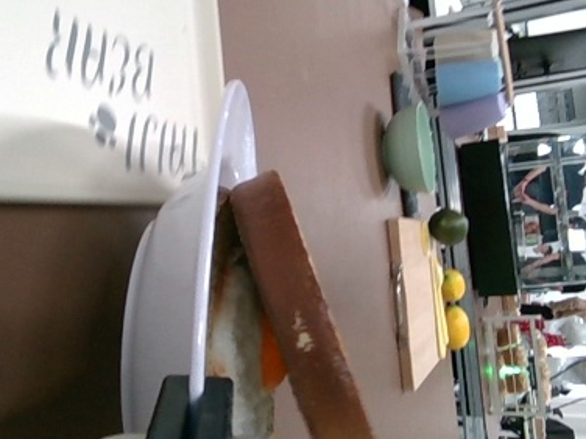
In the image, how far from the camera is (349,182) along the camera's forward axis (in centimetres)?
68.4

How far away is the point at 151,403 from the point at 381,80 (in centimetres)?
81.8

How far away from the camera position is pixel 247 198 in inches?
7.76

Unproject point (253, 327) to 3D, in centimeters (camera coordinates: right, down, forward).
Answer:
(-1.3, 3.5, 19.8)

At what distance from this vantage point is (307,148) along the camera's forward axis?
55.9 centimetres

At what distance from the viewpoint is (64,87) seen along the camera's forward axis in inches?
9.84

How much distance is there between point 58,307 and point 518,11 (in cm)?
122.1

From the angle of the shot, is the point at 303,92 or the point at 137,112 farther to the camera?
the point at 303,92

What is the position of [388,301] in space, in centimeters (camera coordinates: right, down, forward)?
(12.3, 10.7, 80.9)

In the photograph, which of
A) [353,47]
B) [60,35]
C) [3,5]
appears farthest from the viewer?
[353,47]

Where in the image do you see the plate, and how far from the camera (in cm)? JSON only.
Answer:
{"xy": [175, 291], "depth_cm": 16.7}

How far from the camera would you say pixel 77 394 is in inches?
9.34

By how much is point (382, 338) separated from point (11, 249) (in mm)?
600

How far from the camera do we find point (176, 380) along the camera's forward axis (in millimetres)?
155

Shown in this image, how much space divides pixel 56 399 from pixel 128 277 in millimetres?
69

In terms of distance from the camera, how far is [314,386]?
6.76 inches

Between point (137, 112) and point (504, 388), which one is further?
point (504, 388)

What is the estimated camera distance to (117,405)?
0.260 meters
